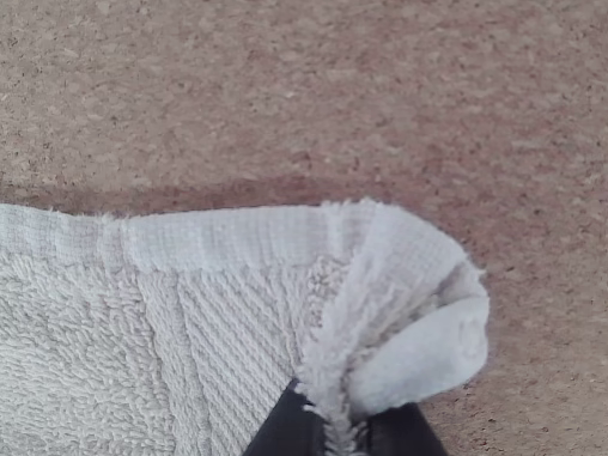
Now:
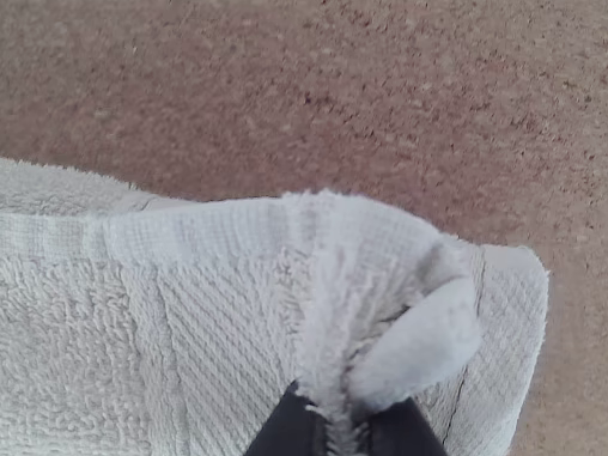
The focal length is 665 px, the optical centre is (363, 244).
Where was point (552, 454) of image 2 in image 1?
out of view
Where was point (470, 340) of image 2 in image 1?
moved
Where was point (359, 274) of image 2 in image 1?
moved
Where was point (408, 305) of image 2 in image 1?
moved
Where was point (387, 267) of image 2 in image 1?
moved
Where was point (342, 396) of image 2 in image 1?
moved
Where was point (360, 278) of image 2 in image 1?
moved
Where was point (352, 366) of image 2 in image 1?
moved
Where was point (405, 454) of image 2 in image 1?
on the gripper
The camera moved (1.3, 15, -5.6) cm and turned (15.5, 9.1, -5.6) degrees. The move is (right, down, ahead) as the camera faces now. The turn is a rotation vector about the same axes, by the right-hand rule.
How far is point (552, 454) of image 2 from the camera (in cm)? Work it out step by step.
In image 1: out of view, so can't triangulate
Depth by eye ≈ 15.8 cm
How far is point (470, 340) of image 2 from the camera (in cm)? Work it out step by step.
In image 1: it moved, so can't triangulate
Depth by eye ≈ 9.4 cm
